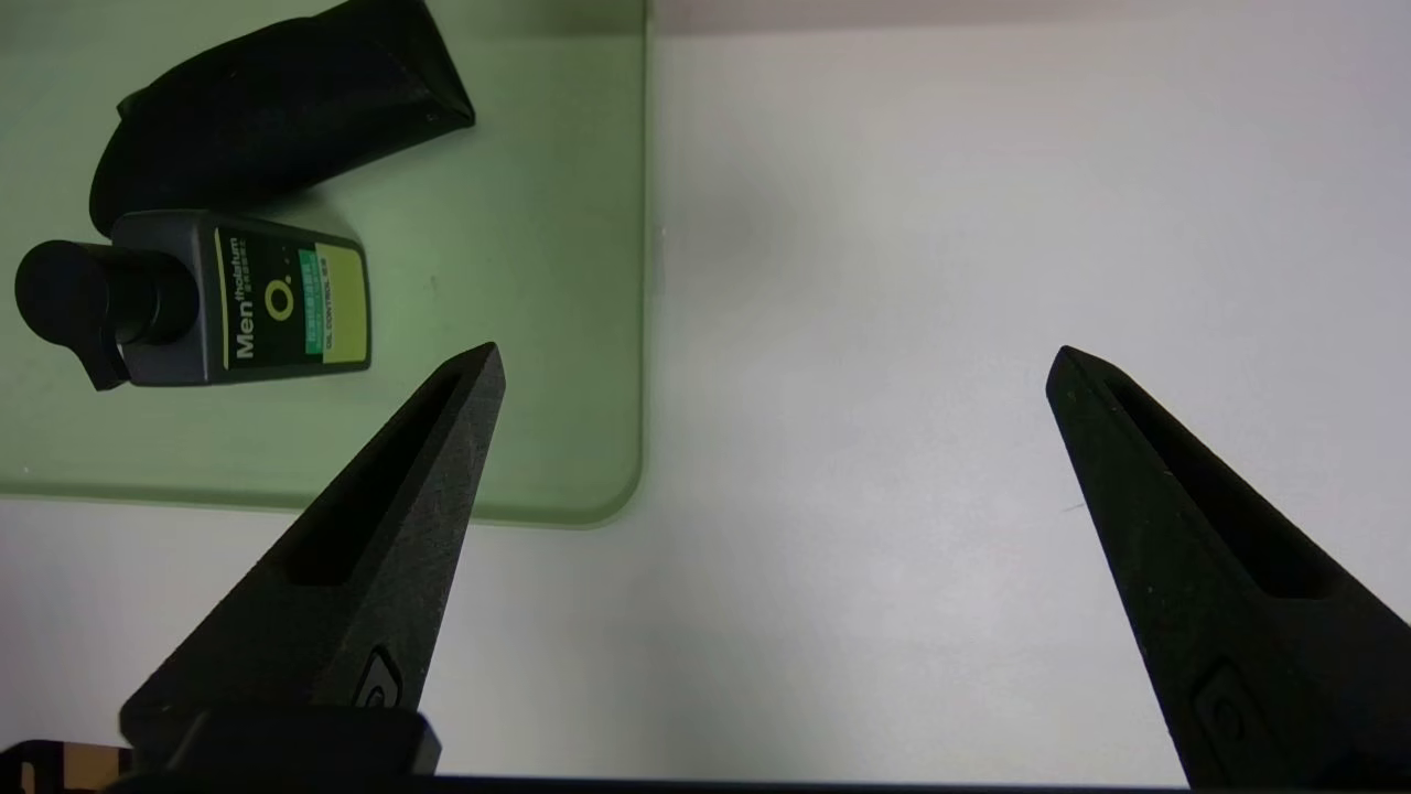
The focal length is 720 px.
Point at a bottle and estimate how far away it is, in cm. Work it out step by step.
Pixel: (217, 299)
Endpoints: (19, 306), (366, 287)
Span in the image = √((366 − 19)² + (306 − 287)²) = 348 px
True span ≈ 13.3 cm
Depth = focal length × true span / span in the image = 720 × 13.3 / 348 = 27.5 cm
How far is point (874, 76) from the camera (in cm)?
31.4
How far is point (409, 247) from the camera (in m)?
0.343
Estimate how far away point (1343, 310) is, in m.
0.300
